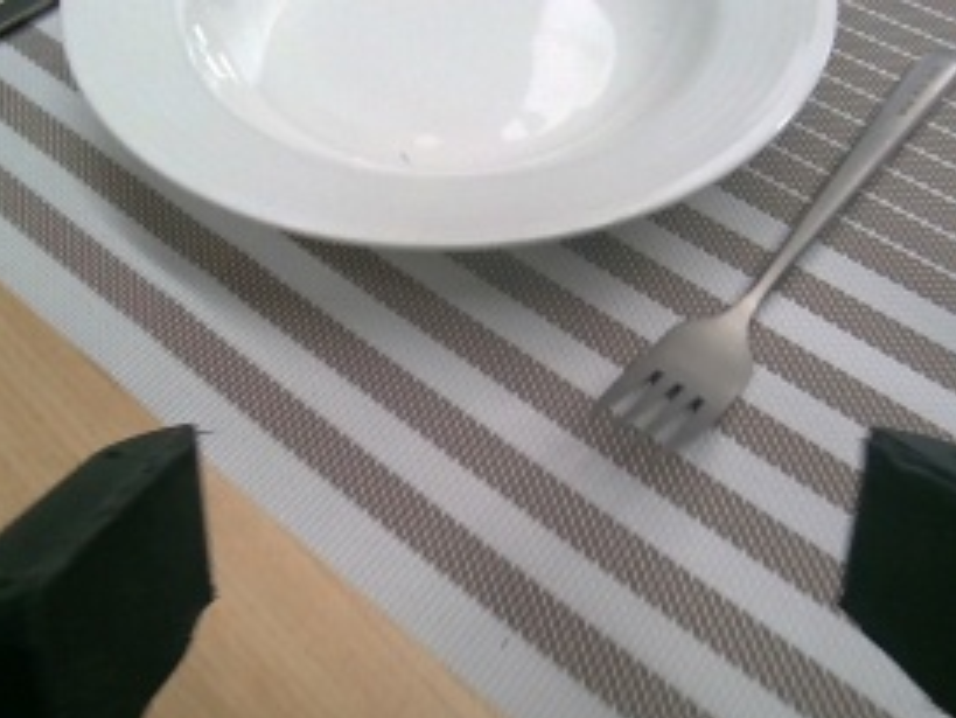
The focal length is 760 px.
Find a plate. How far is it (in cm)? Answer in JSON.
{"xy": [453, 85], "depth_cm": 22.8}
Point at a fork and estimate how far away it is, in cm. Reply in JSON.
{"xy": [772, 264], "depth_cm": 20.0}
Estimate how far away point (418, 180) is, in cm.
18.4
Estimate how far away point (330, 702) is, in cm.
15.6
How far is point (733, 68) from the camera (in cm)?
19.6
